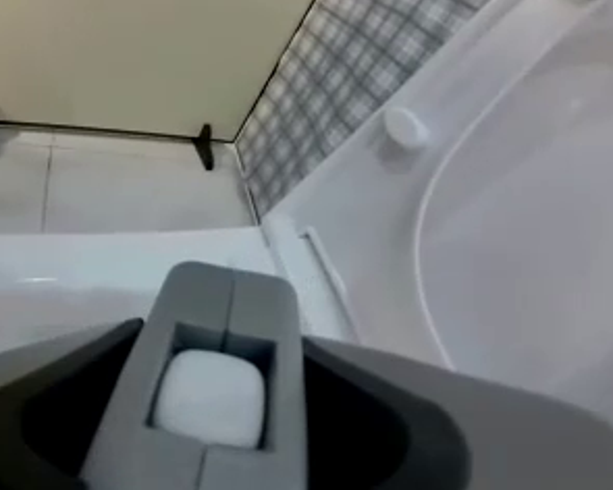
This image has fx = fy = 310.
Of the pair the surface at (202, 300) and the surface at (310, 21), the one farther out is the surface at (310, 21).
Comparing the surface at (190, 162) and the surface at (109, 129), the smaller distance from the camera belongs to the surface at (109, 129).
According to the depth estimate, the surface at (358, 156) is 28 cm from the camera.
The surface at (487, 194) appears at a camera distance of 26 cm.
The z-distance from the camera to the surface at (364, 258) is 28 cm.
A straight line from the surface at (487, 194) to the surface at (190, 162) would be 88 cm long.
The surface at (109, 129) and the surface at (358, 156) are 85 cm apart.
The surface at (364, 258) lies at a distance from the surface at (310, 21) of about 82 cm.
